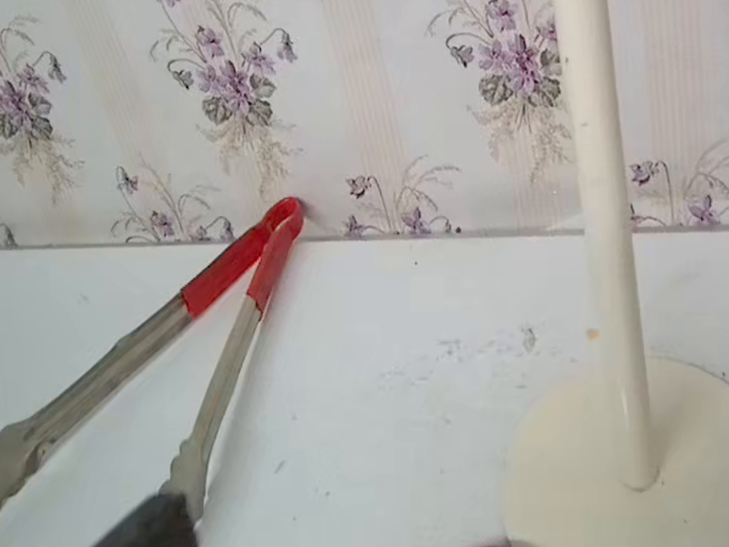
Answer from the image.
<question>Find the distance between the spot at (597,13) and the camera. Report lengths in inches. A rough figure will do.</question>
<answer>9</answer>
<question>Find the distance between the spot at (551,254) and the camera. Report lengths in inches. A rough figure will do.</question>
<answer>20</answer>
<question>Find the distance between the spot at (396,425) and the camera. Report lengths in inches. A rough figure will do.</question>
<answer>17</answer>
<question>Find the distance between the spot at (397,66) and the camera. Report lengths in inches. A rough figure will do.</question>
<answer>21</answer>
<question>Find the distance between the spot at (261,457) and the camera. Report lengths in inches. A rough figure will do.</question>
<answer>18</answer>
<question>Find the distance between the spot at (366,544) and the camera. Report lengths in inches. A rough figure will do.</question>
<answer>15</answer>
